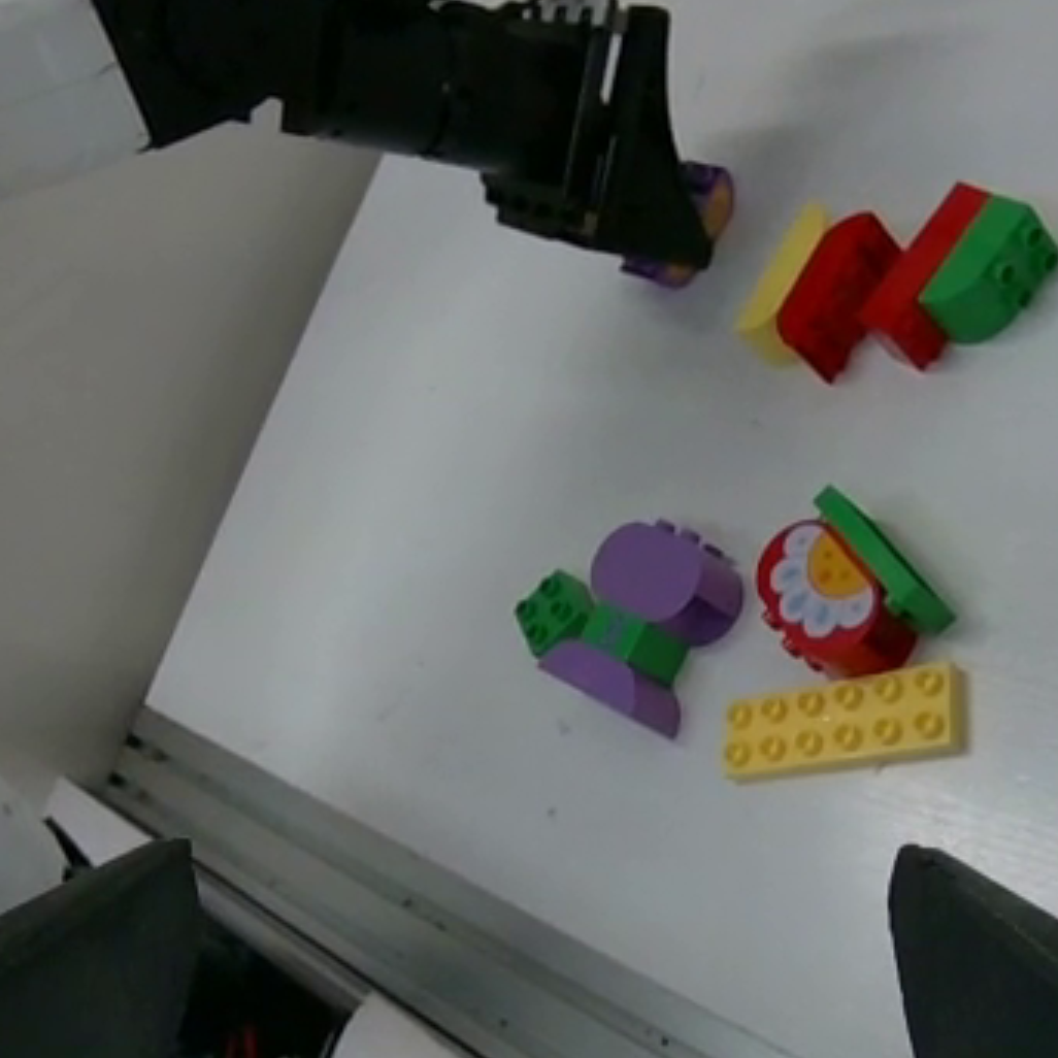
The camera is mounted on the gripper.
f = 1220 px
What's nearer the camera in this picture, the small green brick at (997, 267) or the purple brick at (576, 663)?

the small green brick

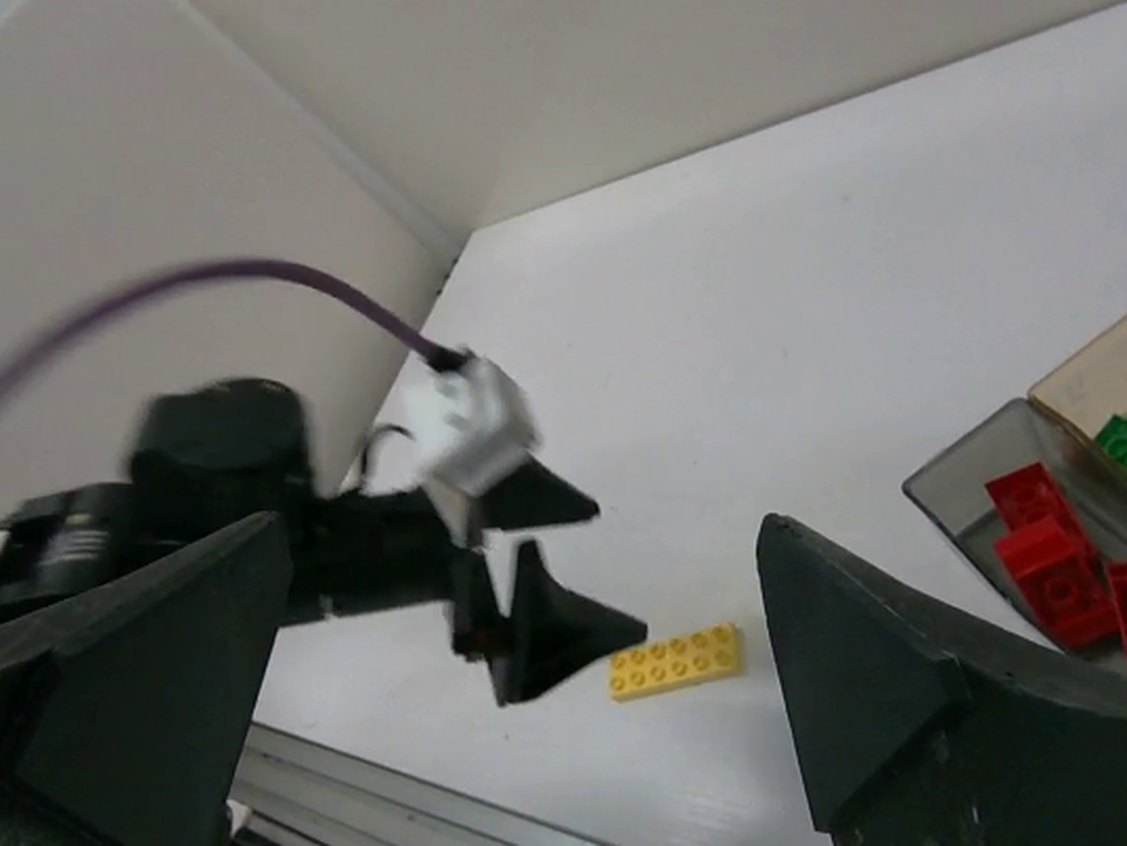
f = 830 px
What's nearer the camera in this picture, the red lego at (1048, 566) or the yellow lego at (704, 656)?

the red lego

